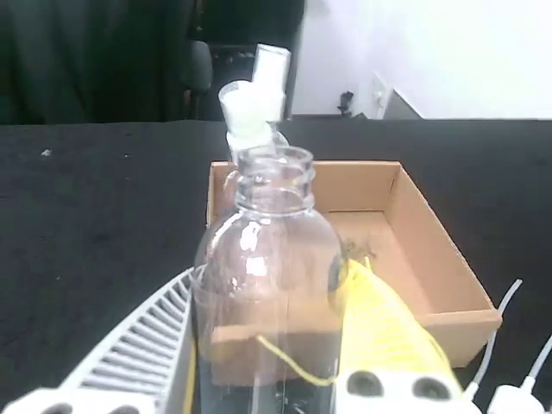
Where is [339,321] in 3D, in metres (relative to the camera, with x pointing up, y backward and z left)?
(-0.031, -0.104, -0.020)

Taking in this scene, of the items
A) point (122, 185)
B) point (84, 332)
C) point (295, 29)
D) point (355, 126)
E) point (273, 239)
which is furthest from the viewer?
point (295, 29)

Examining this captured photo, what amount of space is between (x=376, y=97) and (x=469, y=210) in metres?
1.286

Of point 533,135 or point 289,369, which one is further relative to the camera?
point 533,135

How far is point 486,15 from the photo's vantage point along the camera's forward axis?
95.0 cm

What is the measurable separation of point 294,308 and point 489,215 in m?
0.359

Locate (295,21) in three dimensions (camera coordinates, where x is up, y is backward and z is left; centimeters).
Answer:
(70.1, -152.4, -11.9)

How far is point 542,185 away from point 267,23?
134.0cm

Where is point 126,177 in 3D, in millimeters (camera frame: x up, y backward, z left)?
(23, -369, 130)

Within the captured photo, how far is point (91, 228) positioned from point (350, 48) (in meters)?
1.548

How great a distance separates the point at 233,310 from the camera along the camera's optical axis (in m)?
0.098

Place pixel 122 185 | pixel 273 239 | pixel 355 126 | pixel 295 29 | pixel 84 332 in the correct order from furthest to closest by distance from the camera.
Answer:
pixel 295 29, pixel 355 126, pixel 122 185, pixel 84 332, pixel 273 239

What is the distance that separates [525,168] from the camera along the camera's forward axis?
450 millimetres

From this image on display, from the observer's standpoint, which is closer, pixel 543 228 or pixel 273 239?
pixel 273 239

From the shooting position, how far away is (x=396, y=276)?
1.047ft

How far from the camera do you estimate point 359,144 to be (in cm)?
45.7

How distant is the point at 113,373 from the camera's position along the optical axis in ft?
0.267

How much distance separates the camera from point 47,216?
0.322 metres

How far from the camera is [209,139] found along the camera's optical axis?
431 mm

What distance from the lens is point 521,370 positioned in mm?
256

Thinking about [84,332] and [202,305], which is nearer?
[202,305]

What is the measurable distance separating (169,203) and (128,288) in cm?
9.1

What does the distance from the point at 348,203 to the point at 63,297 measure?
24.6 centimetres
